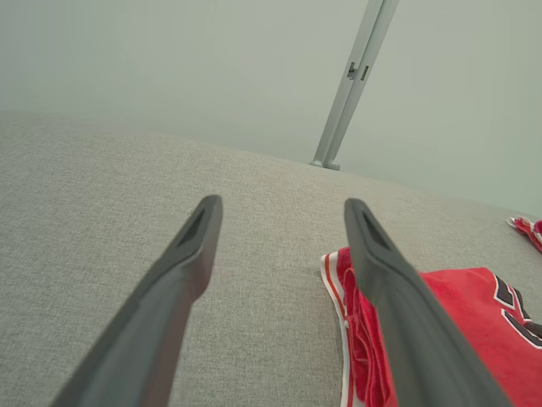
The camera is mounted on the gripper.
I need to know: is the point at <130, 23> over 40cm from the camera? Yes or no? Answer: Yes.
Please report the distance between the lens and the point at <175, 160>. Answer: 37.6cm.
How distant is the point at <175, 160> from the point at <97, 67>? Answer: 42.4cm.
